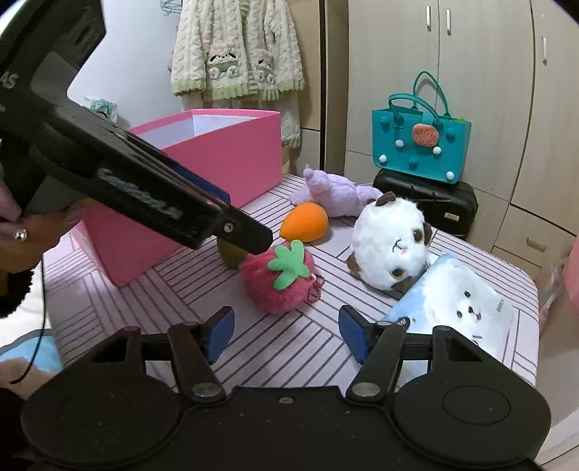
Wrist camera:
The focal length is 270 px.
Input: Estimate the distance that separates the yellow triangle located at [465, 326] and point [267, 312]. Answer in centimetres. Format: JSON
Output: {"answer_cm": null}
Input: Is point [325, 223] nearer the camera than point [404, 186], or is it the reverse? Format: JSON
Output: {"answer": "point [325, 223]"}
Input: Where in the image do you see the white round plush, and how far from the camera (in centimetres)? Format: JSON
Output: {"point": [393, 245], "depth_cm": 18.8}
Input: Is there a purple plush in view? Format: JSON
Output: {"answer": true}
Input: Can you see a pink plush strawberry? Format: JSON
Output: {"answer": true}
Input: Could you estimate how far point [182, 432] is from the camera in centimetres? Format: JSON
Output: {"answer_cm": 4.0}
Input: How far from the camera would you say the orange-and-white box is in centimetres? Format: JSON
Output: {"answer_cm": null}
Input: depth check: point [77, 124] vs the blue-white tissue pack, which is farther
Format: JSON
Output: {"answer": "blue-white tissue pack"}
